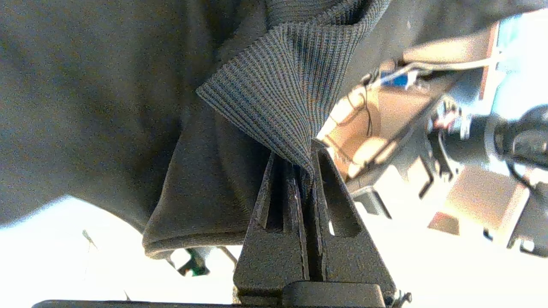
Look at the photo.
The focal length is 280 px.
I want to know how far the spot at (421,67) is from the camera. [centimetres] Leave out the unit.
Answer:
123.5
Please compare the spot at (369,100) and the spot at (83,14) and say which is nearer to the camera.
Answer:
spot at (83,14)
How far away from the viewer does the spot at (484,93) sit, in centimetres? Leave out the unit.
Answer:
112.3
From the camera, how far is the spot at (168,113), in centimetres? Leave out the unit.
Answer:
18.0
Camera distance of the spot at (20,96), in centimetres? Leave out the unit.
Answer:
13.3
